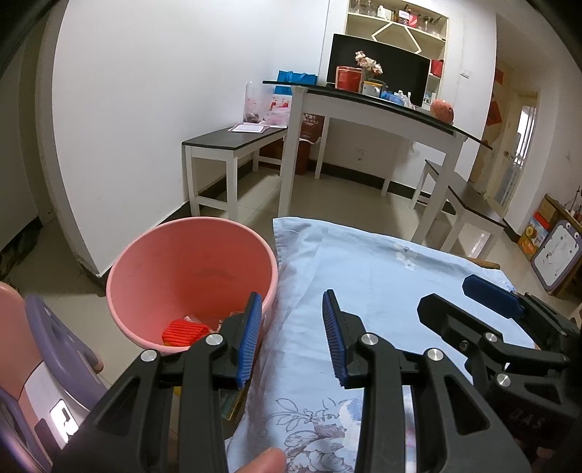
Query: Who's farther from the camera here, the white dining table seen at (382,113) or the pink plastic bucket seen at (189,277)?
Result: That would be the white dining table.
Query: Who's farther from the camera here, the light blue floral cloth seen at (382,291) or point (136,218)?
Result: That would be point (136,218).
Query: Who's farther from the camera here, the red ridged wrapper seen at (184,331) or point (379,93)?
Result: That would be point (379,93).
Query: Who's farther from the camera here, point (386,222) or point (210,294)?
Result: That would be point (386,222).
Query: Who's farther from the camera here, point (108,289) or point (201,208)?
Result: That would be point (201,208).
Query: What distance is point (148,204) from the camera at?
Result: It's roughly 86.3 centimetres from the lens.
Query: Between the light blue floral cloth seen at (382,291) and the white dining table seen at (382,113), what's the distance?
Result: Roughly 62.5 centimetres in a straight line.
